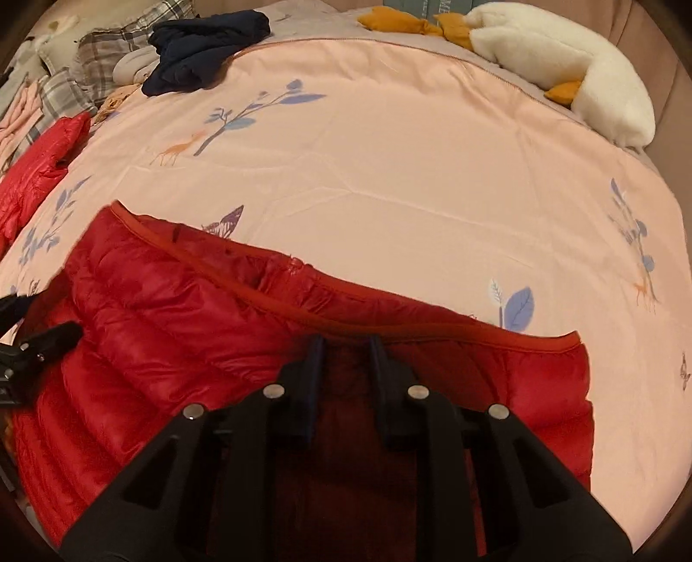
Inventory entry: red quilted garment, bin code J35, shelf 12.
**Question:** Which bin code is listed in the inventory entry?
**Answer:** The bin code listed is J35.

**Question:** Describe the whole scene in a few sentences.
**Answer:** A black gripper is in front of a red quilted puffy garment with an orange-trimmed edge, above a pale peach bed sheet printed with blue leaves and small animals. Another black gripper is partly visible at the left edge. Around the far side of the bed are a folded dark navy garment, plaid fabric, more red puffy fabric and a white cushion-like item with yellow parts.

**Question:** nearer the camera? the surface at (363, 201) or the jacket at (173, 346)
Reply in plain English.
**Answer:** It looks like the jacket at (173, 346) is nearer.

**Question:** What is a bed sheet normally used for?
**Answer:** Covering a mattress.

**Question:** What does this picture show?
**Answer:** It shows black grippers at a red puffy garment over a bed with a light, patterned sheet.

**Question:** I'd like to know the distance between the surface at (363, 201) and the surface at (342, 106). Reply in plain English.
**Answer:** They're about 0.191 m apart.

